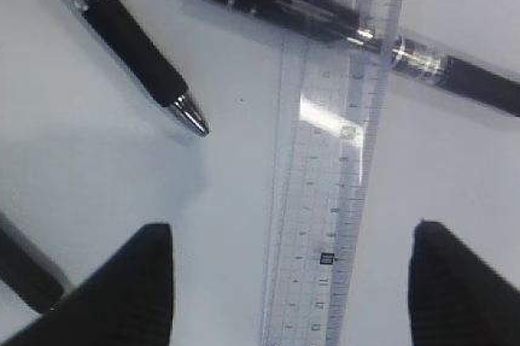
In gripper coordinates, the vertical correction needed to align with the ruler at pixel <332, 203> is 3.6 centimeters down.
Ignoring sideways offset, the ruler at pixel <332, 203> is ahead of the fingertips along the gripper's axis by 8.7 centimeters.
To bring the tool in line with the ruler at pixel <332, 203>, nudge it right.
